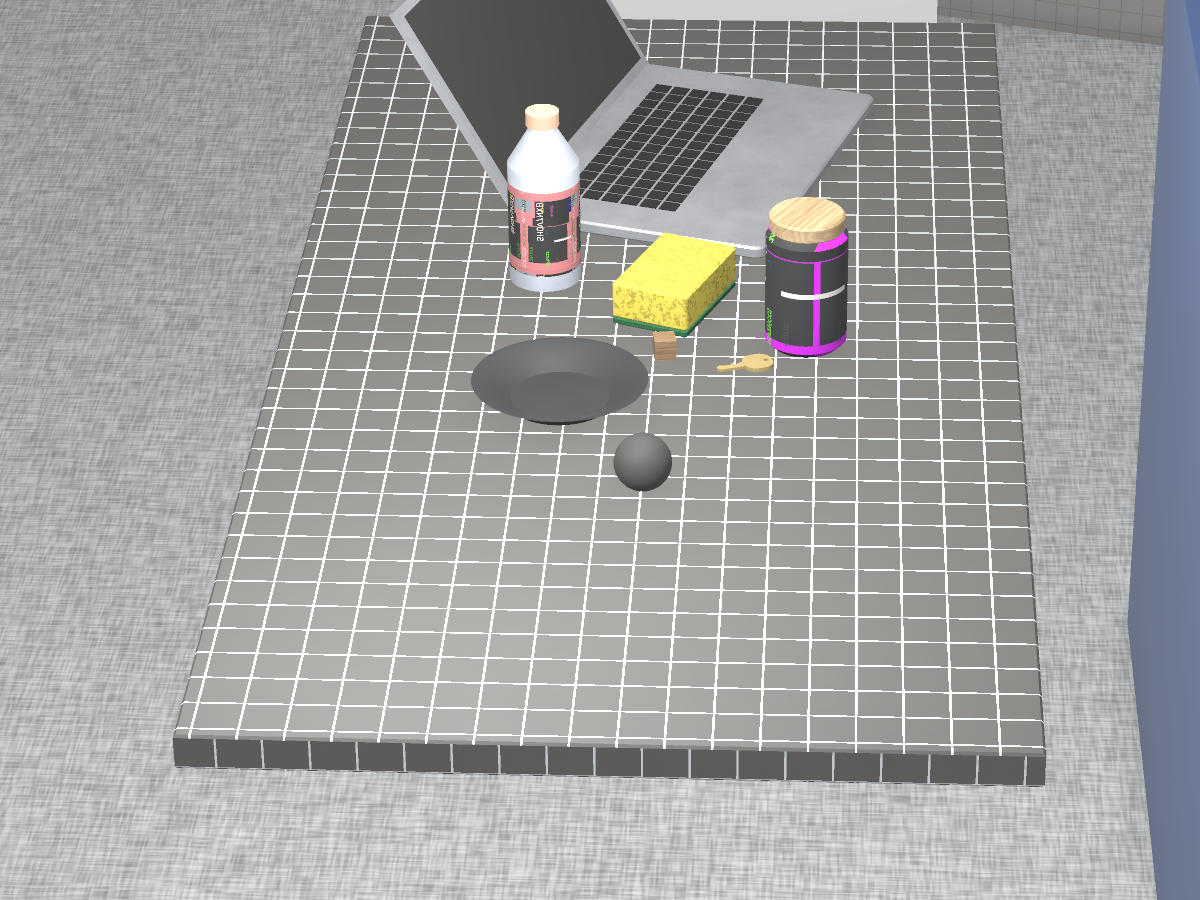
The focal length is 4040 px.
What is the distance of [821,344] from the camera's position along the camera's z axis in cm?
350.8

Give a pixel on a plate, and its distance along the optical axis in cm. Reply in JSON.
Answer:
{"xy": [559, 380], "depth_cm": 348.0}

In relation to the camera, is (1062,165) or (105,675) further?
(1062,165)

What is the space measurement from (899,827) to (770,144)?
2.479 ft

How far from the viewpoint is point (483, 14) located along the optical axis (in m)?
3.82

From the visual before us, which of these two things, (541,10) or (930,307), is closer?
(930,307)

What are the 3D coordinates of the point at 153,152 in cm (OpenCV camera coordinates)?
(-61.9, -41.3, 560.3)

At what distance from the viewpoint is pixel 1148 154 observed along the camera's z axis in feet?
18.24

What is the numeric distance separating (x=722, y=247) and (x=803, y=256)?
0.17 meters

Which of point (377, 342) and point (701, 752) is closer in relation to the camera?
point (701, 752)

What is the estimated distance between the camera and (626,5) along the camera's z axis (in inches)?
231.27

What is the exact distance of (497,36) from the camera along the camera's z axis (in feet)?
12.54

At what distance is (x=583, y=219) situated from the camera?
12.252ft

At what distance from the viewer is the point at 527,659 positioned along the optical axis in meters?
3.10

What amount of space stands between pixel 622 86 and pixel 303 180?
1595 millimetres

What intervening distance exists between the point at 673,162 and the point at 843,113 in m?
0.20

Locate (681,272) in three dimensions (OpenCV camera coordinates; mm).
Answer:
(72, -157, 3576)

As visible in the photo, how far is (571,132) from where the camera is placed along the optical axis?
152.47 inches

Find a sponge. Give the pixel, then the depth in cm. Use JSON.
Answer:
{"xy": [674, 284], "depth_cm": 355.6}
